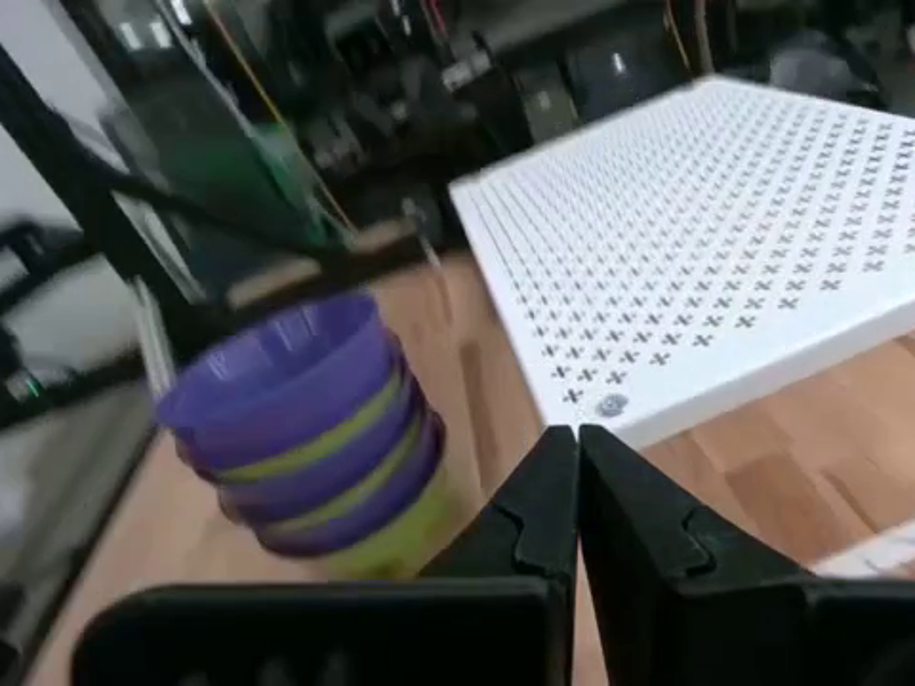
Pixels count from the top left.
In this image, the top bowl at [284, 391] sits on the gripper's left.
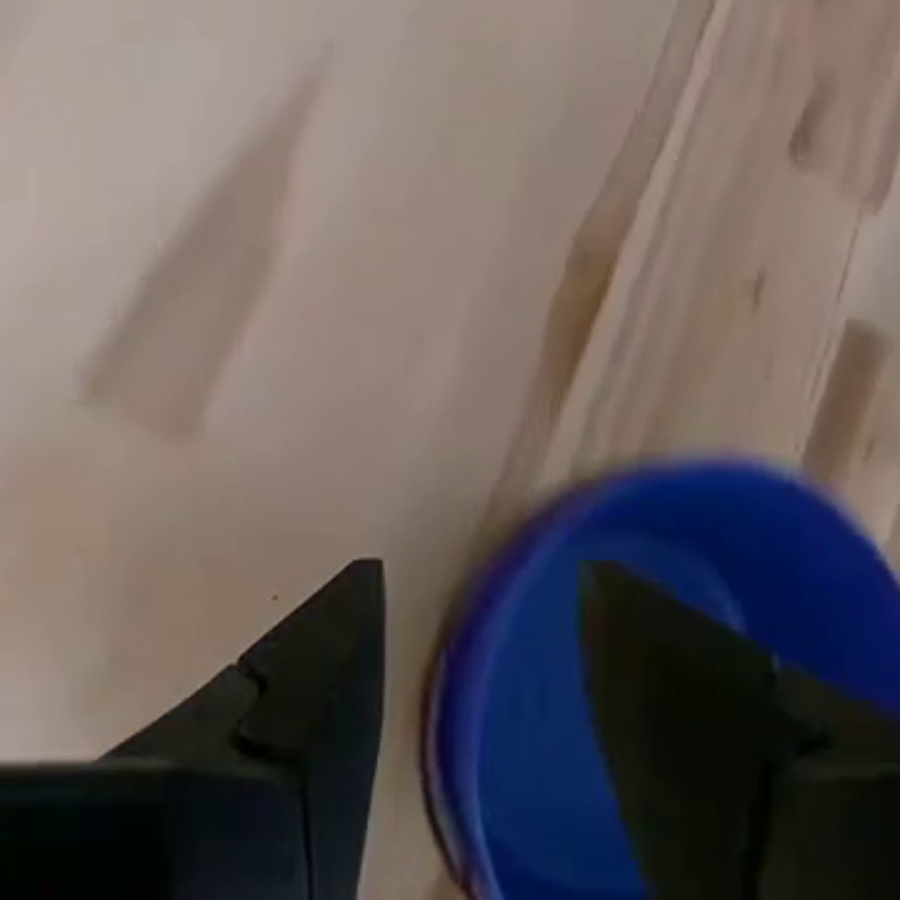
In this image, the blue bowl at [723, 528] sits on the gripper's right.
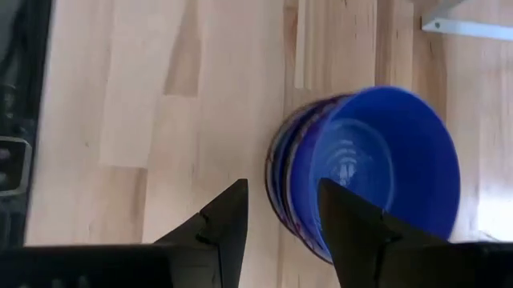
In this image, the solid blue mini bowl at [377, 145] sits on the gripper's right.
